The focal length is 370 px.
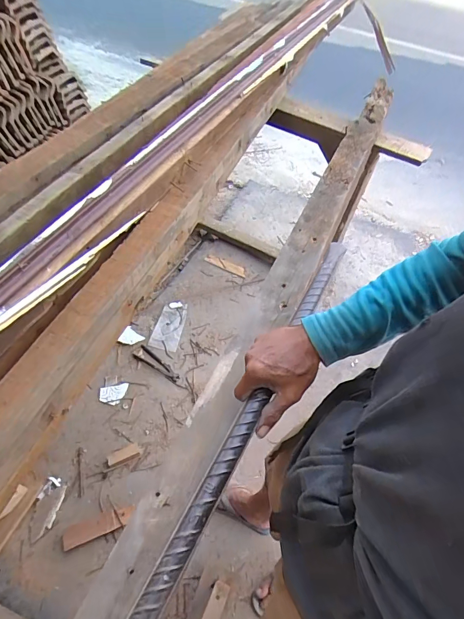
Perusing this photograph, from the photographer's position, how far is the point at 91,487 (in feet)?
3.967

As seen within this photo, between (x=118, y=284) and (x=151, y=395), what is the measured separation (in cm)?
86.4

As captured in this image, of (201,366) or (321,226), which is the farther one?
(201,366)

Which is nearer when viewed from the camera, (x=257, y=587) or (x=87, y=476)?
(x=257, y=587)

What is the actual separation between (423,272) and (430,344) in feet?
0.561

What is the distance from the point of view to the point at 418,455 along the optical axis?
0.810ft

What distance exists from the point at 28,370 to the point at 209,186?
22.39 inches

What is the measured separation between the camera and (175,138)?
805 mm

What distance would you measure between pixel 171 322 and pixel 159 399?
0.350 metres

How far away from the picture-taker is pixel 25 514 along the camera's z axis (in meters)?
1.154

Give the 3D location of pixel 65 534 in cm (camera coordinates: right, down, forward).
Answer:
(-50.0, 67.7, 110.8)

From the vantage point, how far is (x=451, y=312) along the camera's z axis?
27.6 cm

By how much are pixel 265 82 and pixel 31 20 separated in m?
1.001

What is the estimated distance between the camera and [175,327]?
1.612 metres

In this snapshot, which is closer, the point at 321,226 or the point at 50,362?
the point at 50,362

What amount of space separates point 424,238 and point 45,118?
2.164 metres

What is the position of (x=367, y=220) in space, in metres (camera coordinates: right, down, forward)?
(0.831, -0.545, 2.261)

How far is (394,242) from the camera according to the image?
2.172 metres

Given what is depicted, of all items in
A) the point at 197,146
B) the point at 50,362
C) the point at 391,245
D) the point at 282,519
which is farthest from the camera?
the point at 391,245

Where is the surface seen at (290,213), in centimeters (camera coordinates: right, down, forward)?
(34.8, -57.5, 221.1)

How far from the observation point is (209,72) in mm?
1093

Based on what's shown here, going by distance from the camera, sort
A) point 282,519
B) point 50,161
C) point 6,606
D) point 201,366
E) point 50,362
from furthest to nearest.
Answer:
point 201,366 → point 6,606 → point 50,161 → point 50,362 → point 282,519

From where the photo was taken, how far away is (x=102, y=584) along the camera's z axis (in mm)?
399
